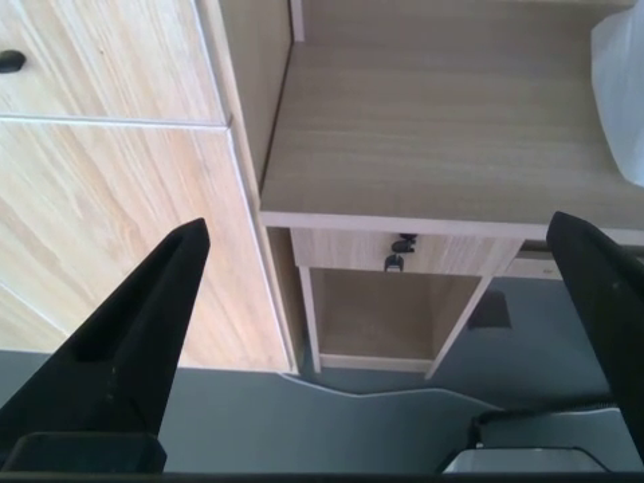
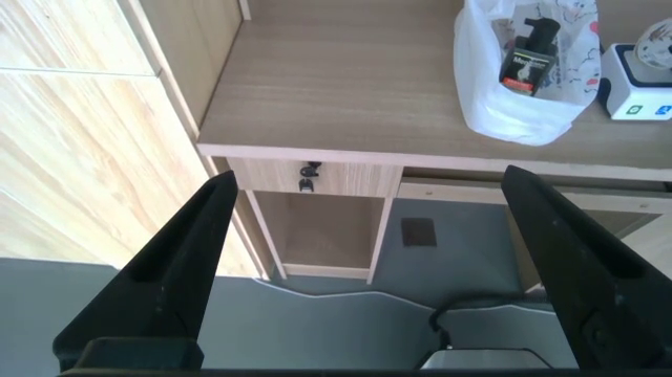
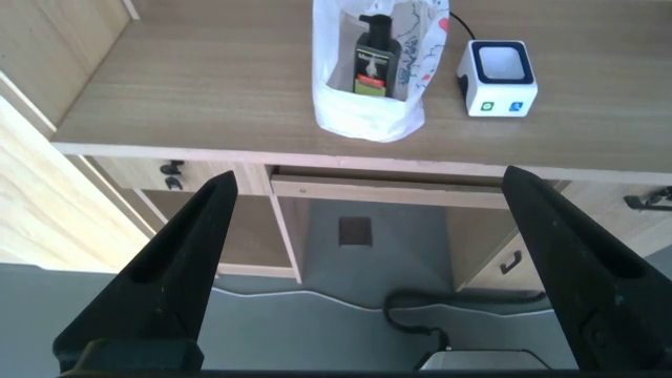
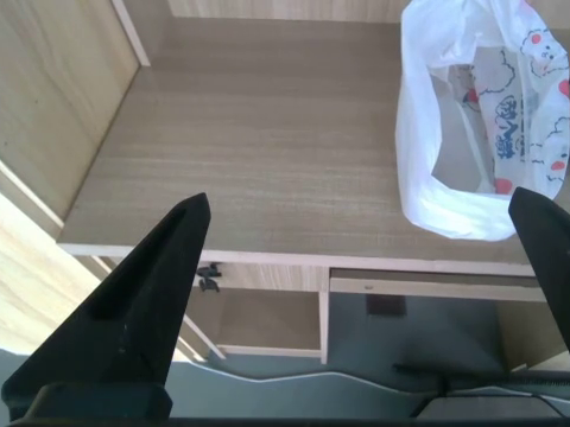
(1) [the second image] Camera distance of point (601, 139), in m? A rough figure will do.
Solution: 0.54 metres.
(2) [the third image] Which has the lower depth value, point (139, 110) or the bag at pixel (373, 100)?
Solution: The bag at pixel (373, 100).
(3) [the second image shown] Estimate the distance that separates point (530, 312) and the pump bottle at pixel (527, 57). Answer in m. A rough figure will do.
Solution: 0.90 metres.
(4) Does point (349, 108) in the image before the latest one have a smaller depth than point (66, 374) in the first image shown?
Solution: Nope.
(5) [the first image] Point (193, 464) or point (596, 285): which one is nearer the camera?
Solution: Point (596, 285).
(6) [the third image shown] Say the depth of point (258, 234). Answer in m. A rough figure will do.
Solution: 1.11 metres.
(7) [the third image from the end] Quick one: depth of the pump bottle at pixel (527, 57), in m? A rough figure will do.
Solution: 0.50 metres.
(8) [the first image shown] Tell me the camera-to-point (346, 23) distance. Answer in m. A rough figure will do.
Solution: 0.72 metres.
